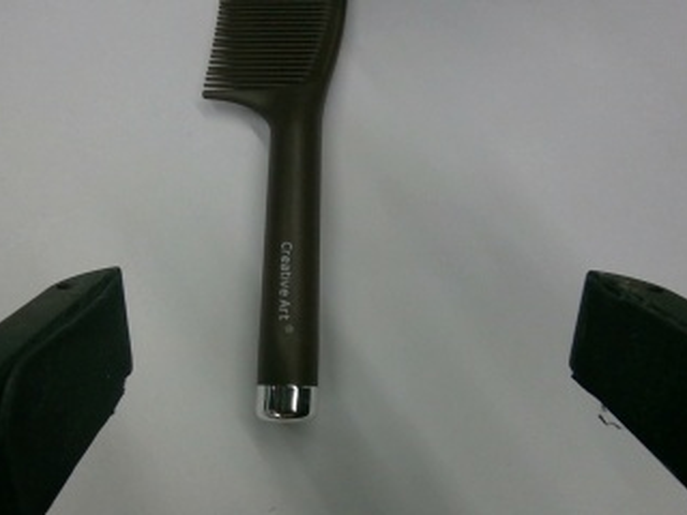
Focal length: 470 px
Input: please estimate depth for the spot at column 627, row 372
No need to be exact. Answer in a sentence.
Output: The depth is 3 in.
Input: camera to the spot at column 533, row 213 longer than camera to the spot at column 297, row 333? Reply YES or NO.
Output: YES
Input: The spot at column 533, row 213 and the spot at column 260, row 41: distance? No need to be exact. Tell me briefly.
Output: Close to 5 in.
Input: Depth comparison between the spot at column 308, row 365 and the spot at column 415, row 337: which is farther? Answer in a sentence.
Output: The farther one is the spot at column 415, row 337.
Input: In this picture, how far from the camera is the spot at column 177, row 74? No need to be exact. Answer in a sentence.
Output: I'd say 7 in.
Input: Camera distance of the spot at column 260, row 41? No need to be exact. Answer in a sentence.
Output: The camera is 7 in from the spot at column 260, row 41.
